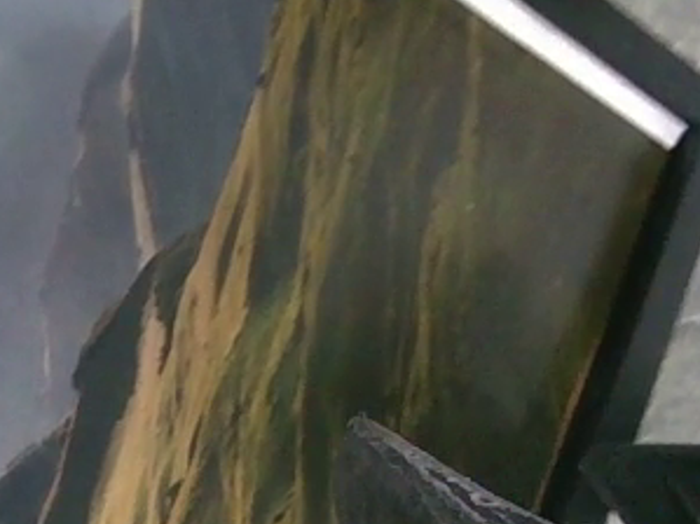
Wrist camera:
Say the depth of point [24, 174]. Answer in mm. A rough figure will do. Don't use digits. three hundred eight millimetres
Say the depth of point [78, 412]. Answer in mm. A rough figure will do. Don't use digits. three hundred eighteen millimetres
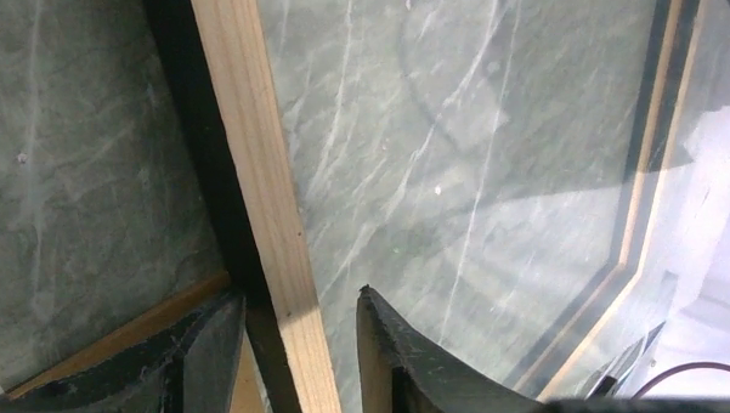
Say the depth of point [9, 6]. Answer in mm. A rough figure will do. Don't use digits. ninety-one millimetres
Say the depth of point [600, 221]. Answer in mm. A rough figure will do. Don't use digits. three hundred eighty-eight millimetres
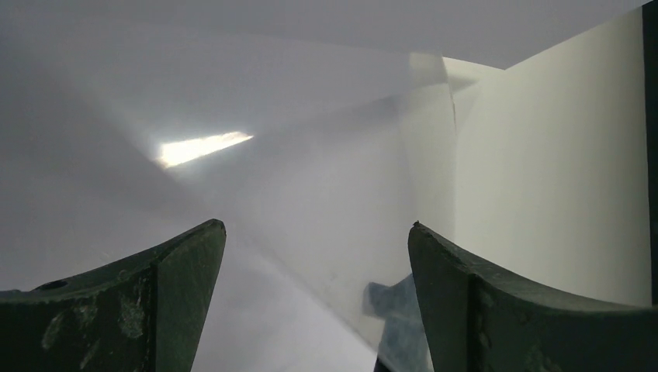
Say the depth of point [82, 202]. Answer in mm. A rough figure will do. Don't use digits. five hundred eighty-five millimetres
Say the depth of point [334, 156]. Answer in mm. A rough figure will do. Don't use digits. seven hundred sixty-nine millimetres
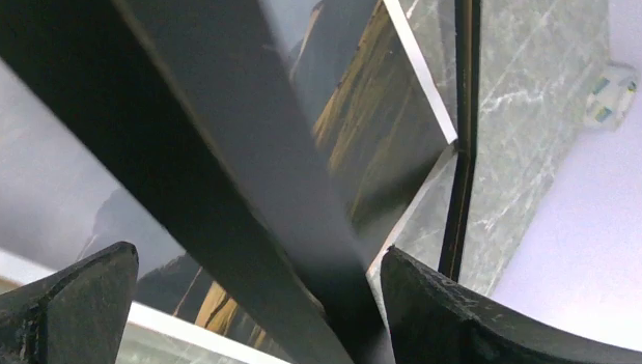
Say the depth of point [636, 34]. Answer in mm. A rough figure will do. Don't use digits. seven hundred sixty-seven millimetres
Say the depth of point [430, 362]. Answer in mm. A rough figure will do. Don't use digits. one hundred three millimetres
